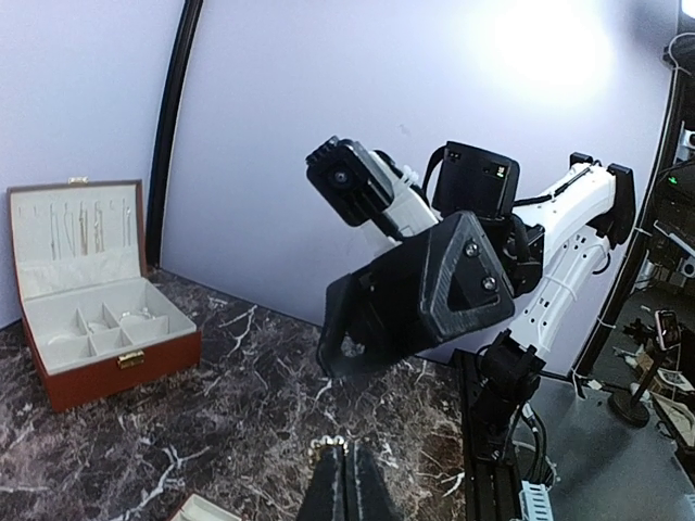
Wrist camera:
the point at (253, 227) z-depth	77 cm
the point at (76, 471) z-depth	28 cm
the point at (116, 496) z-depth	27 cm
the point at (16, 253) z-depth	40 cm
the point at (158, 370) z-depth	45 cm
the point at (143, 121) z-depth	67 cm
